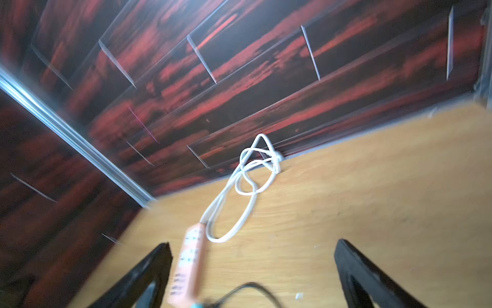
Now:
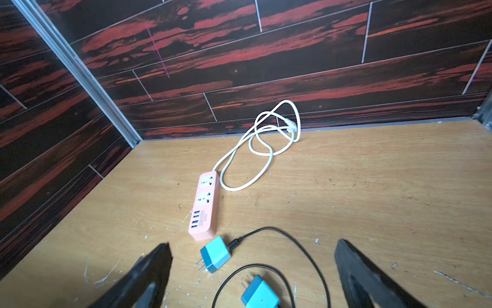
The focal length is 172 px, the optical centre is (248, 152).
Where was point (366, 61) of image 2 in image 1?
[322, 76]
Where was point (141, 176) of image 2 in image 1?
[144, 237]
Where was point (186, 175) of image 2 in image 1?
[180, 230]
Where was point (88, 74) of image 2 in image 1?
[96, 153]
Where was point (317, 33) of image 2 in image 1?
[265, 68]
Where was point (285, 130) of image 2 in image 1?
[270, 162]
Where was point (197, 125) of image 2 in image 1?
[191, 175]
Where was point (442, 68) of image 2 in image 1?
[408, 60]
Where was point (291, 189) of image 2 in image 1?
[272, 231]
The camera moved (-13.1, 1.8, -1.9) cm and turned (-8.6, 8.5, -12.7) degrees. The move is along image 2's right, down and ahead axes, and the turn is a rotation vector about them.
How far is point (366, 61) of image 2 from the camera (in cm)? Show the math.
In image 1: (322, 76)
Lens distortion: small, but non-square pixels can throw off triangulation
Depth ≈ 40.8 cm
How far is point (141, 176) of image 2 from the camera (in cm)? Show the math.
In image 1: (144, 237)
Lens distortion: small, but non-square pixels can throw off triangulation
Depth ≈ 59.5 cm
